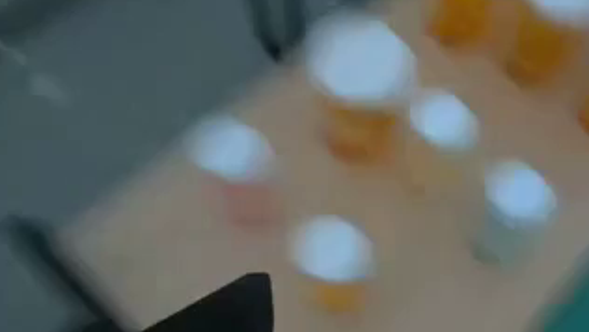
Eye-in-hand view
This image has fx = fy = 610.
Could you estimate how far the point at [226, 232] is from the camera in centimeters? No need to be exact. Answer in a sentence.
The picture puts the point at [226, 232] at a depth of 28 cm.
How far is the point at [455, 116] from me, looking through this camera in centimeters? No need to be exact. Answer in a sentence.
The distance from the camera to the point at [455, 116] is 25 cm.
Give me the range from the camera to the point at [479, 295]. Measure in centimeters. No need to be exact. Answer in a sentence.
From the viewpoint of this photo, the point at [479, 295] is 26 cm away.
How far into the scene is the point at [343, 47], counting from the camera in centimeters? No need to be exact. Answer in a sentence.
The distance from the camera to the point at [343, 47] is 25 cm.
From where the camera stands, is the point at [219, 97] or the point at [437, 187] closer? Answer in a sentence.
In this photo, of the point at [219, 97] and the point at [437, 187], the one closer to the camera is the point at [437, 187].
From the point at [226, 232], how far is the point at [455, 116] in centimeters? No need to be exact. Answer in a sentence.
The actual distance between the point at [226, 232] and the point at [455, 116] is close to 12 cm.
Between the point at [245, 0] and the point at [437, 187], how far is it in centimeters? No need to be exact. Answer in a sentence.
distance from the point at [437, 187] to the point at [245, 0] is roughly 132 cm
